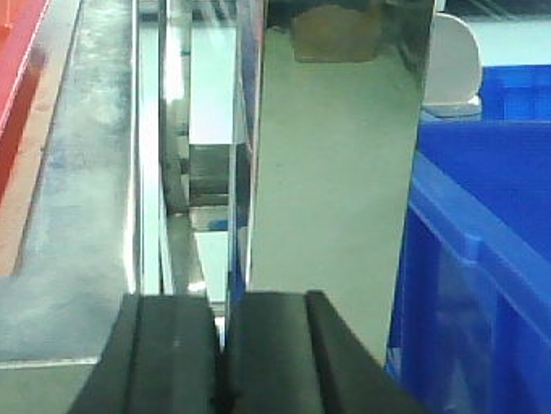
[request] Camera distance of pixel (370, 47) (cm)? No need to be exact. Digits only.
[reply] 20
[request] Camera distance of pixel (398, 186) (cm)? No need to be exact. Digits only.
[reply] 23
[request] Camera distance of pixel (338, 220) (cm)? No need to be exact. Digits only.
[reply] 24
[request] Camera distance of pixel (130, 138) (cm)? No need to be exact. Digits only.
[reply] 28
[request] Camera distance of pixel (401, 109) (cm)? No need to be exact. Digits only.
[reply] 21
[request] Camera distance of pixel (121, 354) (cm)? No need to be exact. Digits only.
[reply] 10
